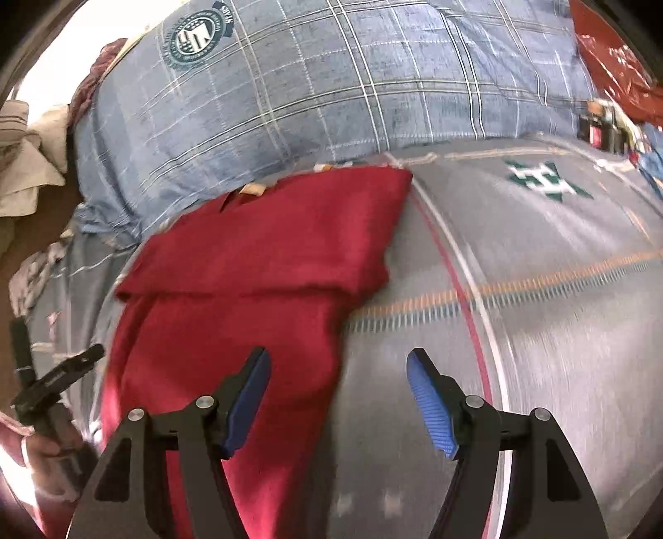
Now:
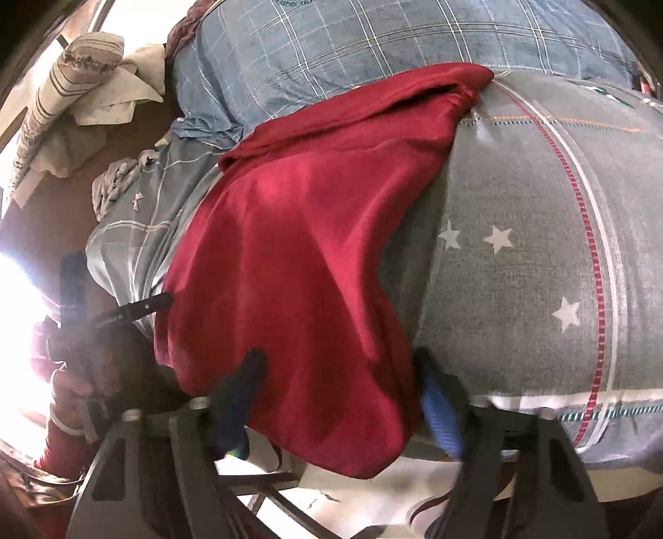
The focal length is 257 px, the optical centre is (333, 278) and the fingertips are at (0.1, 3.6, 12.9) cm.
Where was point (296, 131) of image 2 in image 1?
[176, 288]
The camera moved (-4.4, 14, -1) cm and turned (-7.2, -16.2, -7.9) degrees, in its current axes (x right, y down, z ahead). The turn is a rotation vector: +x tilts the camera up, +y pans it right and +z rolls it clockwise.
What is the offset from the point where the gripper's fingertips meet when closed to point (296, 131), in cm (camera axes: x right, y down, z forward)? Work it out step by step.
In image 1: (176, 288)
Lens distortion: too large to triangulate
Estimated depth ≈ 27.2 cm
Right of the camera ≈ -4.5 cm
Down from the camera ≈ -17.8 cm
From the fingertips = (right, down, depth) - fingertips = (-4.5, -17.8, 27.2) - (0.1, 3.6, 12.9) = (-4.6, -21.4, 14.3) cm
If I closed now, would that point be between the fingertips? no
